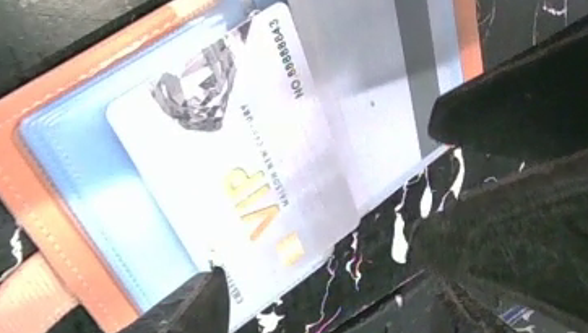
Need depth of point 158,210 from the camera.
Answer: 19.3 cm or so.
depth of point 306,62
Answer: 20.2 cm, roughly.
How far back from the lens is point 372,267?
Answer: Point 372,267 sits about 27.5 cm away.
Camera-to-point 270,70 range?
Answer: It's roughly 19.6 cm from the lens.
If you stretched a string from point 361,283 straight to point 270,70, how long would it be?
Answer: ~11.2 cm
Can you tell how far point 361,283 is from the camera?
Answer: 27.5 cm, roughly.
